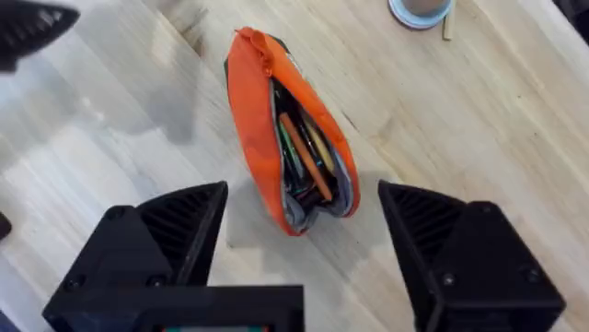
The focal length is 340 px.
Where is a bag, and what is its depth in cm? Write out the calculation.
Position in the image: (262, 138)
Opposite edges: (241, 28), (322, 210)
Apparent span = sqrt((322 - 241)^2 + (210 - 28)^2) = 199 px
Actual span: about 21.3 cm
Distance = focal length * actual span / apparent span = 340 * 21.3 / 199 = 36.4 cm
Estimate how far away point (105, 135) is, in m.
0.394
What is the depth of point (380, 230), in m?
0.420
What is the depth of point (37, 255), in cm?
38.5
